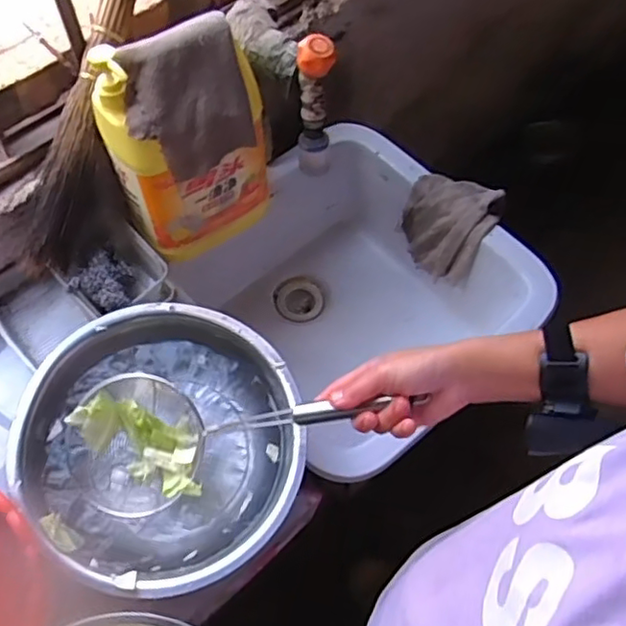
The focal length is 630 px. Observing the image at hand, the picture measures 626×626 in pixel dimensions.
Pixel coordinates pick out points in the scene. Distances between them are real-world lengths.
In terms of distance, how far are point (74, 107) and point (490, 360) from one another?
57.3 cm

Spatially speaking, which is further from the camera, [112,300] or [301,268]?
[301,268]

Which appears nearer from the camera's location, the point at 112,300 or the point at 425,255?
the point at 112,300

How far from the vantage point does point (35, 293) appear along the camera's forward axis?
0.854 meters

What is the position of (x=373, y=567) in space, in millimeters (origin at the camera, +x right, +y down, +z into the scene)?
(134, 564, 1363)

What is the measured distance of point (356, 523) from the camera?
4.515 ft

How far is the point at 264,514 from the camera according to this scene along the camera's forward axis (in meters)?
0.683

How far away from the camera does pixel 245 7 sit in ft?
2.618

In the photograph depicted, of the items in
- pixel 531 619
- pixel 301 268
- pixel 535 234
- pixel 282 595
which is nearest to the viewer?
pixel 531 619

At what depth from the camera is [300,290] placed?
1108mm

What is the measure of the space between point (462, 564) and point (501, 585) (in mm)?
66

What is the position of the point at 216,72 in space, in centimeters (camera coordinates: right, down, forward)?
(-10.9, -26.8, 71.8)

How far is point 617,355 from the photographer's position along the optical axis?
0.489 metres

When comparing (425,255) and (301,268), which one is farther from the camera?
(301,268)

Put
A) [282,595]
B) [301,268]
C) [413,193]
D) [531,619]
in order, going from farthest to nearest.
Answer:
[282,595], [301,268], [413,193], [531,619]

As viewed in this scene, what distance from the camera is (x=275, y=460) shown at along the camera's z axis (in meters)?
0.710

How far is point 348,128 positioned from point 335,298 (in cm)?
28.0

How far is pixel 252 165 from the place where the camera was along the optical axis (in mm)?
830

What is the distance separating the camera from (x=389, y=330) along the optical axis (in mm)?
1077

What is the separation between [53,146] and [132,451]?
15.18 inches

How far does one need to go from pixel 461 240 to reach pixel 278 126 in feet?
1.366

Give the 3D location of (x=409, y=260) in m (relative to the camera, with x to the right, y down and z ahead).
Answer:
(0.165, -0.088, 1.100)

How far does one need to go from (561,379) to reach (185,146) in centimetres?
47.3
